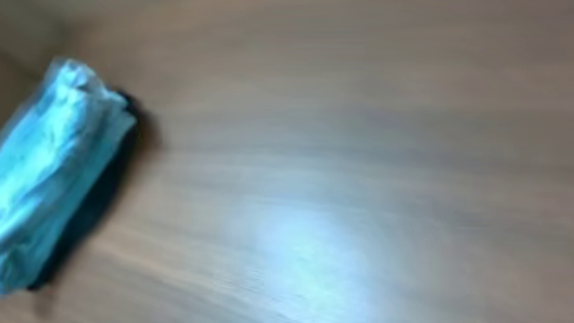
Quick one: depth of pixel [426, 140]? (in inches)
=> 16.2
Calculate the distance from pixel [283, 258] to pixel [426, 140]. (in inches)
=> 6.0
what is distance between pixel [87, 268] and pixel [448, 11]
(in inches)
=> 18.4
